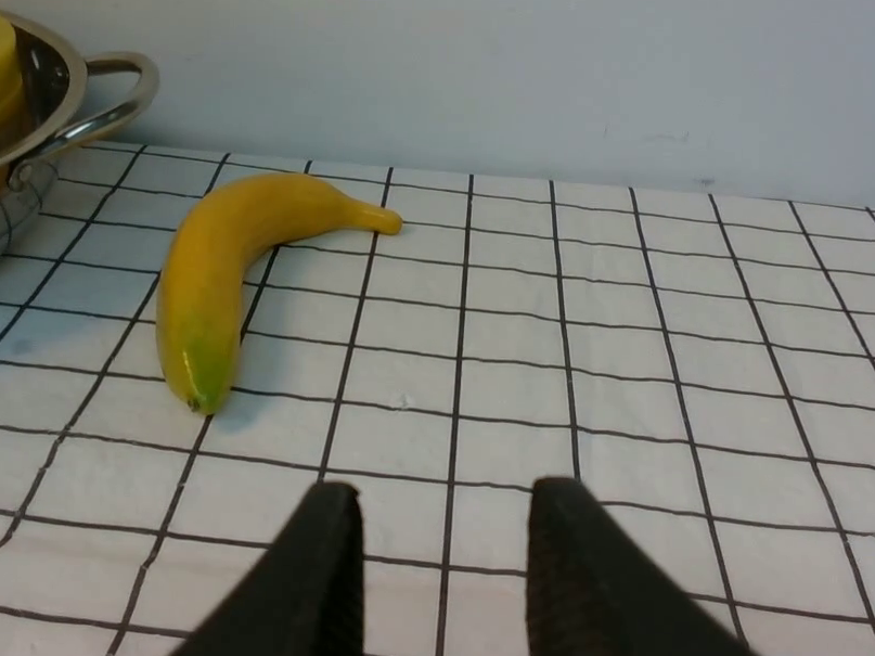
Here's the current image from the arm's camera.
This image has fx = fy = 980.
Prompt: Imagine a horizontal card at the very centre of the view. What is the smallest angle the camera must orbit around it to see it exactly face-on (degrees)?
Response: 56 degrees.

